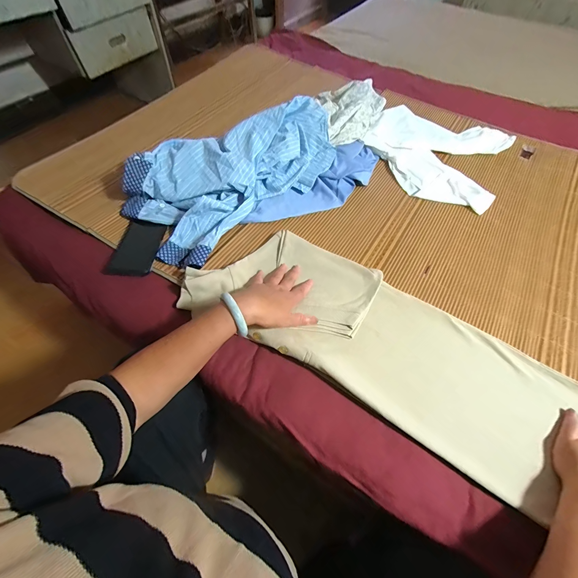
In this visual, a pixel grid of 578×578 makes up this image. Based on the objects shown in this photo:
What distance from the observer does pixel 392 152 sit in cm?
75.9

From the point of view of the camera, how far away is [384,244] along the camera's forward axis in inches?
23.86

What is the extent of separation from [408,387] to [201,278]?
38.9 centimetres

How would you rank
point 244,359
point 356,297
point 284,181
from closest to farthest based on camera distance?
1. point 244,359
2. point 356,297
3. point 284,181

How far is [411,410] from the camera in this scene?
1.362 ft

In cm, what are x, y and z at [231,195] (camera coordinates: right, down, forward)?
(-12.9, -21.2, 62.1)

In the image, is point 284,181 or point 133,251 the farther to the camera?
point 284,181

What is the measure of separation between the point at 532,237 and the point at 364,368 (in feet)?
1.84

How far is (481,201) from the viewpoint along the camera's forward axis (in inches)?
26.80

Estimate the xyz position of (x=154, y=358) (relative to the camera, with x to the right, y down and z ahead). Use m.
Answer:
(-0.182, 0.094, 0.373)

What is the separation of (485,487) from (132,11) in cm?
180.3

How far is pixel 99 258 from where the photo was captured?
21.32 inches

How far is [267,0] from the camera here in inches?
76.31

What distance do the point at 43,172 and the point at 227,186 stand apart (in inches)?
19.04

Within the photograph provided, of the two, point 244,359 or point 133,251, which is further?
point 133,251

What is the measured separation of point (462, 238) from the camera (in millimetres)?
627

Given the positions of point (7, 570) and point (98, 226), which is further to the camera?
point (98, 226)

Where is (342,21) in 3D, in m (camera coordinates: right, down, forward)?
(0.271, -1.350, 1.391)

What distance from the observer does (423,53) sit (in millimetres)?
1209

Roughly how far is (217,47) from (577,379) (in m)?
2.63

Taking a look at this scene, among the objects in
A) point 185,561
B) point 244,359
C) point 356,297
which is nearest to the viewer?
point 185,561

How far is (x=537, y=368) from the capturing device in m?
0.47

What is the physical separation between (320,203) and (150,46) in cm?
132.9
